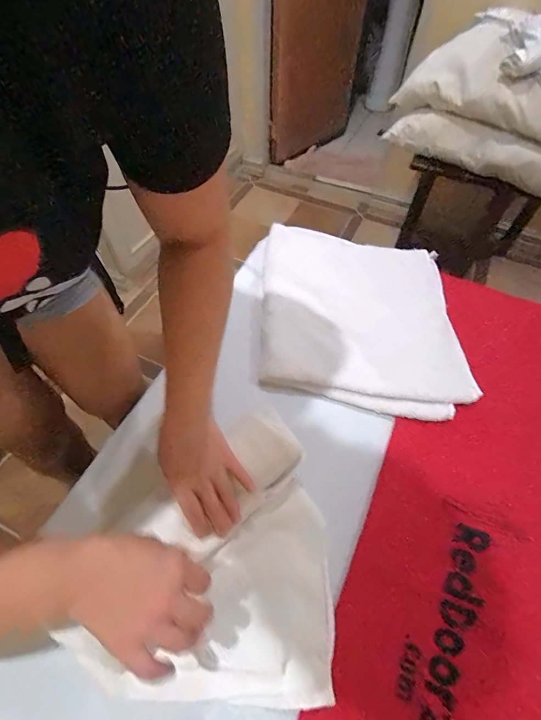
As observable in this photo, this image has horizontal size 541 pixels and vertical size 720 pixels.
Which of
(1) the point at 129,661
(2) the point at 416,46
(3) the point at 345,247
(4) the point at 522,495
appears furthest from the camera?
(2) the point at 416,46

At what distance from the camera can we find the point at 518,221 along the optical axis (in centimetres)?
104.7

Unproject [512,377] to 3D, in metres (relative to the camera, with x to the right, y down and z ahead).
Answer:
(0.492, 0.036, 0.707)

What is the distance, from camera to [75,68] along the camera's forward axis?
0.281m

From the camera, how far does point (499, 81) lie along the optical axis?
0.867 metres

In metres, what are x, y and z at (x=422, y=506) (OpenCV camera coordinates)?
(0.219, 0.212, 0.502)

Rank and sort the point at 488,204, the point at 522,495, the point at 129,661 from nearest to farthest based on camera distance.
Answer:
the point at 129,661
the point at 522,495
the point at 488,204

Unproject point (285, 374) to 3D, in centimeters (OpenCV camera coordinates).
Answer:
(2.4, 2.4, 57.2)

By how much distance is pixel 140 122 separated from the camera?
0.288 metres

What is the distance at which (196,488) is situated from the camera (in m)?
0.398

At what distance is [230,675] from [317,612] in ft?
0.374

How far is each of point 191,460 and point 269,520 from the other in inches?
5.64

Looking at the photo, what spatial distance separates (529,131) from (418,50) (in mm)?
708

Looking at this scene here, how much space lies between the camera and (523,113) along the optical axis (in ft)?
2.769

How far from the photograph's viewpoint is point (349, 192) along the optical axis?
179.9 cm

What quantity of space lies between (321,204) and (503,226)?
0.962 meters

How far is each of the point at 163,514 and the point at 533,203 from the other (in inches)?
46.82

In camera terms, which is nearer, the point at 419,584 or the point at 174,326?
the point at 174,326

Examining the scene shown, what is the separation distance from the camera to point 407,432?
1.816ft

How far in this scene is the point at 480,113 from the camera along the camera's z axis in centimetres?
93.9

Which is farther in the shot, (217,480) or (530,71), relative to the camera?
(530,71)

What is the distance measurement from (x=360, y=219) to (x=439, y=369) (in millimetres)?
1370

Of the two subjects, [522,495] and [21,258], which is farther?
[522,495]
